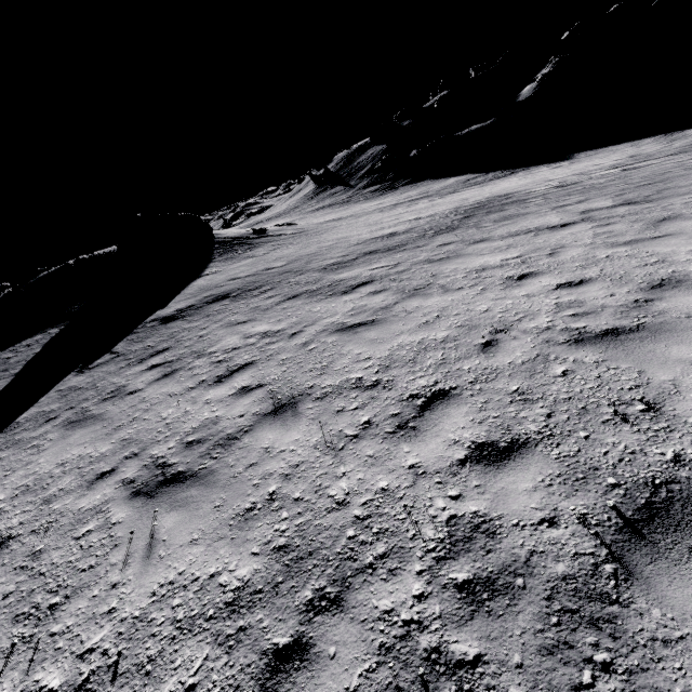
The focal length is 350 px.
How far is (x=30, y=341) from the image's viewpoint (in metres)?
16.0

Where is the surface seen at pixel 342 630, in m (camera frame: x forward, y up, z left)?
(2.36, -1.94, 0.03)

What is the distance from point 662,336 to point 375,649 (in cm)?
439

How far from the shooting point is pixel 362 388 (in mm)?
4891

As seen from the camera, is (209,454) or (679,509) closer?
(679,509)

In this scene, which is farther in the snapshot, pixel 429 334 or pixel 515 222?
pixel 515 222

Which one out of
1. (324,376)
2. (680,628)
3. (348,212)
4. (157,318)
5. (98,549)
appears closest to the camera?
(680,628)

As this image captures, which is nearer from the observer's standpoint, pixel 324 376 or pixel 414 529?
pixel 414 529

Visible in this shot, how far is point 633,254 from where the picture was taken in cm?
631

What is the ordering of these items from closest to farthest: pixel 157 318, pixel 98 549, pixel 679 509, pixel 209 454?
pixel 679 509
pixel 98 549
pixel 209 454
pixel 157 318

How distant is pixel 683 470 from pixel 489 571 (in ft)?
5.53

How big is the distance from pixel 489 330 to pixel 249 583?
4394 mm

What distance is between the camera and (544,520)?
2.59m

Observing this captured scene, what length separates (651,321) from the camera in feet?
14.1

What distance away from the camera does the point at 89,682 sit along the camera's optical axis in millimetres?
2574

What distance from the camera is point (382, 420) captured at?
4.16 meters

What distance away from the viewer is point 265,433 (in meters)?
4.68

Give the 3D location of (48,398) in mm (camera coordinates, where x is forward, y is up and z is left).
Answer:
(9117, -1382, 7849)

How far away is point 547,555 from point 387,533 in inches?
45.6

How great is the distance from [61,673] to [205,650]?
49.8 inches

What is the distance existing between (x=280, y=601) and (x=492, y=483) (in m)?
1.96

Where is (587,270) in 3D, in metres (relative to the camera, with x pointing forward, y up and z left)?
(6.21, 1.35, -4.34)

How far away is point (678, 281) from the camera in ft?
16.5
